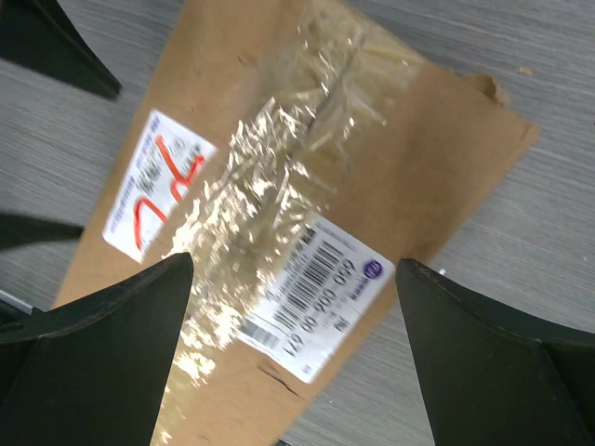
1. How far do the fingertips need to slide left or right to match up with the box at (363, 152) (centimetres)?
Right 2.8 cm.
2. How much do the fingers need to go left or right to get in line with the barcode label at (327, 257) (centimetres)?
Right 1.5 cm.
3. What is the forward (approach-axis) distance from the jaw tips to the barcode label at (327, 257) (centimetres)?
0.8 cm.
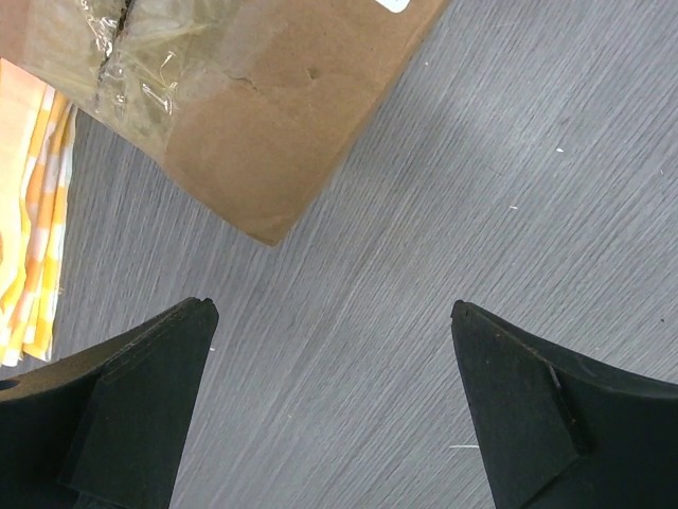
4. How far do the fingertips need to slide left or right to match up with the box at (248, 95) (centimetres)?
Left 2.4 cm.
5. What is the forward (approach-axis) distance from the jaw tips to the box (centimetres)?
3.8 cm.
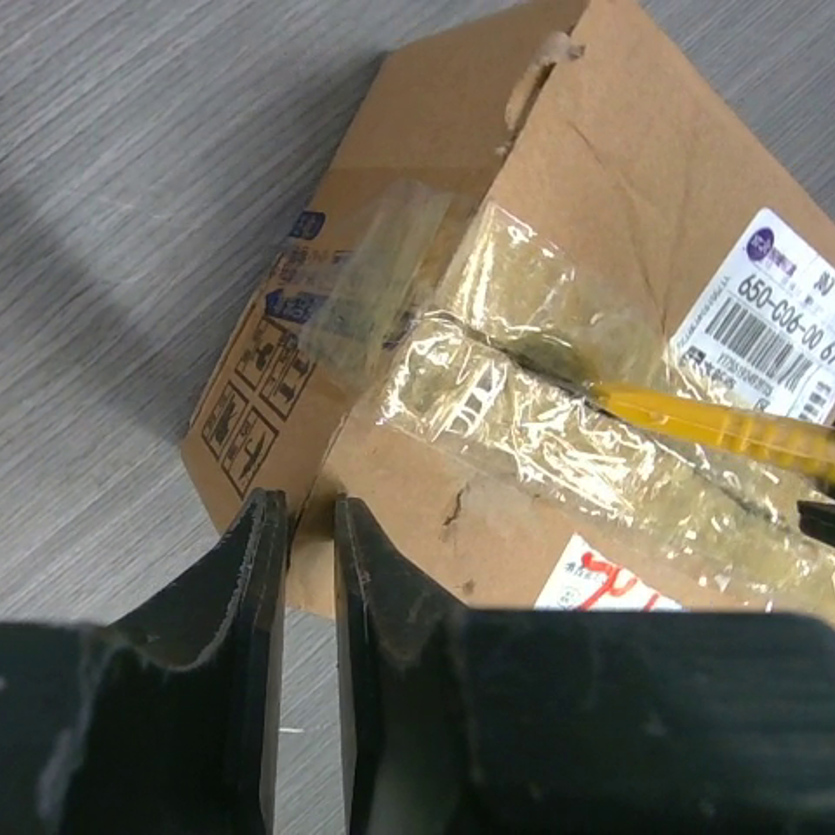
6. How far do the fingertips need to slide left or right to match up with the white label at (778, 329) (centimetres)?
Right 12.6 cm.
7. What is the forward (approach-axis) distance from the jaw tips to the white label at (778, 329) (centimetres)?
5.2 cm.
